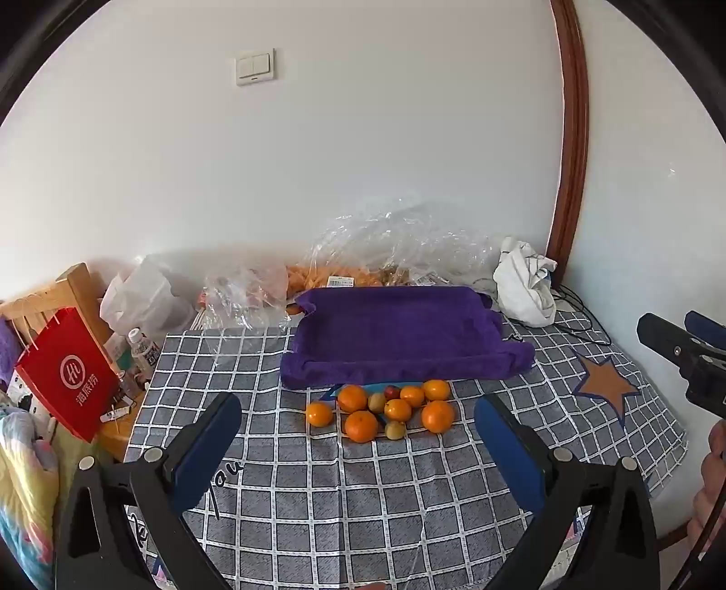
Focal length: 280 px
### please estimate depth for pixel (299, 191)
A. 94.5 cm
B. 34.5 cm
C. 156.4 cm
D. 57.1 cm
D

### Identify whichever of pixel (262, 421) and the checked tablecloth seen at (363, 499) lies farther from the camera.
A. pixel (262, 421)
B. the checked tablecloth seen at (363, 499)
A

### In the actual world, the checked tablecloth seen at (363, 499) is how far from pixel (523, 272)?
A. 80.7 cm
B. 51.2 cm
B

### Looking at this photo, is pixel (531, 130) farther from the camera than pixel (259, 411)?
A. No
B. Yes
B

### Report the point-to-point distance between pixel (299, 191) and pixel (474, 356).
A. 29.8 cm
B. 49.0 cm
B

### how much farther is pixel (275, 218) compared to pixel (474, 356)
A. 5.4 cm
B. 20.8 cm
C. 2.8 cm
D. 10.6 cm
B

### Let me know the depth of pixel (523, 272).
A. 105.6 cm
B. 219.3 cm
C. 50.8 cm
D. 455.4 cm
C

